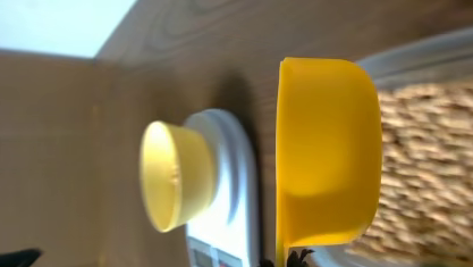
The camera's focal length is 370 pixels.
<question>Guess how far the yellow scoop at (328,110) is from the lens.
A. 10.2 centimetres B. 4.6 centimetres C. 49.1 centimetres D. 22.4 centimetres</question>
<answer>A.</answer>
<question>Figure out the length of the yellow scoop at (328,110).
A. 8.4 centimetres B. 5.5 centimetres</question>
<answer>B.</answer>
